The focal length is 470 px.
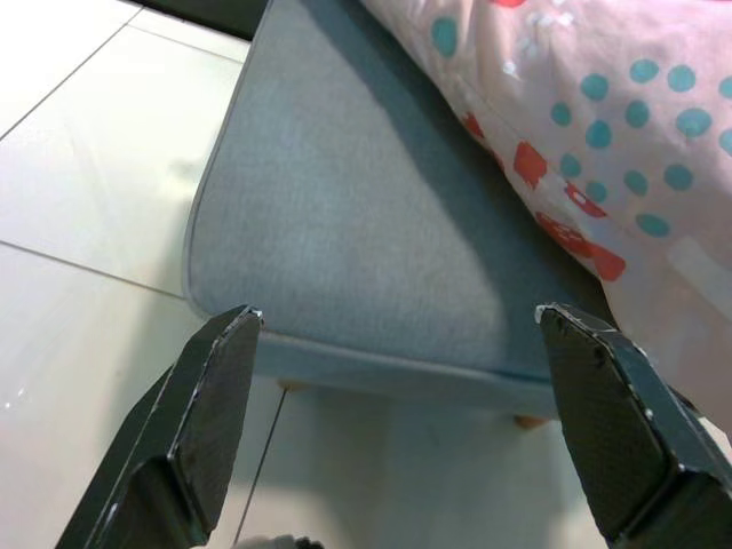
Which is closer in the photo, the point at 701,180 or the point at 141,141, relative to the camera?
the point at 701,180

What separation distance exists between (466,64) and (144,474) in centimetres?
37.0

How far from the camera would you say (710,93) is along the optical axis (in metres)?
0.25

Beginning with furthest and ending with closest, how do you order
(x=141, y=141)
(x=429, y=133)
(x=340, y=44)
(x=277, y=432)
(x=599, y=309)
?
(x=141, y=141) > (x=277, y=432) > (x=340, y=44) > (x=429, y=133) > (x=599, y=309)

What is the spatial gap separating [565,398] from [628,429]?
0.02 metres

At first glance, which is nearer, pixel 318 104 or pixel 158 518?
pixel 158 518

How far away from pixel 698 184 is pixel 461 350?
0.17m

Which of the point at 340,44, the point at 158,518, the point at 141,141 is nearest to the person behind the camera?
the point at 158,518

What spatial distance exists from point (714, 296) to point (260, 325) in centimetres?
23.6

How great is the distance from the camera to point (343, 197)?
1.182ft

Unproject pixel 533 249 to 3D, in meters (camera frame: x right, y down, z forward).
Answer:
(0.121, -0.016, 0.352)

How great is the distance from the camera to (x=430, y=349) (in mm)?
335

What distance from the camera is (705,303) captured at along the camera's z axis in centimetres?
25.0

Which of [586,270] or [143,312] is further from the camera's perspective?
[143,312]

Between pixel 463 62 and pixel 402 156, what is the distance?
0.281ft

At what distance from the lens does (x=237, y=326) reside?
9.7cm

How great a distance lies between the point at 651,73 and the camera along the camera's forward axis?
0.27 meters

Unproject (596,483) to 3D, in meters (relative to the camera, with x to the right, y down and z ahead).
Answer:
(0.040, 0.037, 0.083)

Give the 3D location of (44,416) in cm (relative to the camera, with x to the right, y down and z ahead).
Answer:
(-41.0, 18.2, 59.0)

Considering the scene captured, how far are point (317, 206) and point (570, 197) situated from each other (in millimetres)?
174

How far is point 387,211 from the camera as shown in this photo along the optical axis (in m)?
0.36

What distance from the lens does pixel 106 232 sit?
76.0cm

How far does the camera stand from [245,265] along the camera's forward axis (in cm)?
33.0
